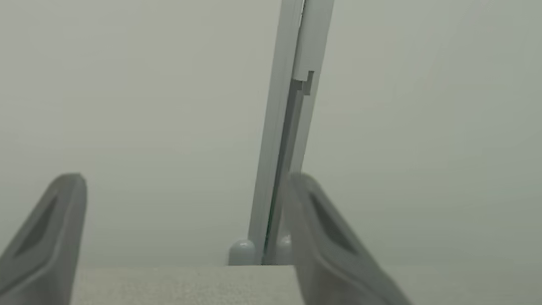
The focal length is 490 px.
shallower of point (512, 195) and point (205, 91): point (205, 91)
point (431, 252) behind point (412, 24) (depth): 0.128 m
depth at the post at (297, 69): 0.682 m
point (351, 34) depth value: 0.684 m
